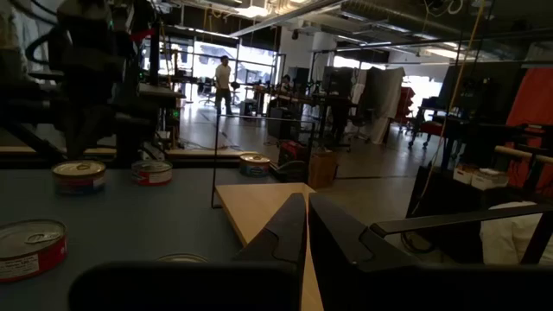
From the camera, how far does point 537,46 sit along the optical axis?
3515 millimetres

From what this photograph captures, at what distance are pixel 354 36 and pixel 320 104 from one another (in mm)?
1350

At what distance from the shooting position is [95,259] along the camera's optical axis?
0.35 meters

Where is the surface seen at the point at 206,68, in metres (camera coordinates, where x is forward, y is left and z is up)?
(4.055, 1.038, 1.270)

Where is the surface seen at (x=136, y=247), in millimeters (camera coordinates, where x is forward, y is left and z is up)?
(391, 197, -126)

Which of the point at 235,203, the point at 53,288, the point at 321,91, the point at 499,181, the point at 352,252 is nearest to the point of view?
the point at 352,252

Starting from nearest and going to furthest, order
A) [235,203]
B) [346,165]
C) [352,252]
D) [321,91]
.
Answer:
1. [352,252]
2. [235,203]
3. [346,165]
4. [321,91]

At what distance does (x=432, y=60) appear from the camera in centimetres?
415.3

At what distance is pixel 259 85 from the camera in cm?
406.2

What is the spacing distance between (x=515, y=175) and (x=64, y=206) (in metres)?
2.54

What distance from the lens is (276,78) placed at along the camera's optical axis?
4199 millimetres

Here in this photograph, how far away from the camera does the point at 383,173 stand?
10.912 ft

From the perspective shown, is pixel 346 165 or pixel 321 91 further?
pixel 321 91

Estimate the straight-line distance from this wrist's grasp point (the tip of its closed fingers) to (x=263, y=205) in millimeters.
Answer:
370

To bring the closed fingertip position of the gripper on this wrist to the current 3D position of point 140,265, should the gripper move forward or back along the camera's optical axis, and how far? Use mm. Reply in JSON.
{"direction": "back", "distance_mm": 74}

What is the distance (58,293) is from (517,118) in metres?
2.92

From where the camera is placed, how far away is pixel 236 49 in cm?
412.0

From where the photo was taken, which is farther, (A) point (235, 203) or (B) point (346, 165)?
(B) point (346, 165)

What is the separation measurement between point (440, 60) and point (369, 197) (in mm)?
2860

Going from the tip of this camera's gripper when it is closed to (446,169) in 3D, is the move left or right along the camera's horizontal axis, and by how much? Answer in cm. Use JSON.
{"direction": "right", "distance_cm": 127.1}

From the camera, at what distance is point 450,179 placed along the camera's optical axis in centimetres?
199.1

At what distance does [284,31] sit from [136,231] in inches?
166.12

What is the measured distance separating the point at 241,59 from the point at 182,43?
0.85 m

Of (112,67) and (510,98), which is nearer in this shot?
(112,67)

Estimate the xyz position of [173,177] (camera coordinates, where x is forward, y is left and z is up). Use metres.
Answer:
(0.672, 0.250, -0.049)

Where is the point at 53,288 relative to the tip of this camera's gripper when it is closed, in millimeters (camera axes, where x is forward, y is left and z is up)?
(192, 253, -124)

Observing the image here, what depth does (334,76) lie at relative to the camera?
12.180ft
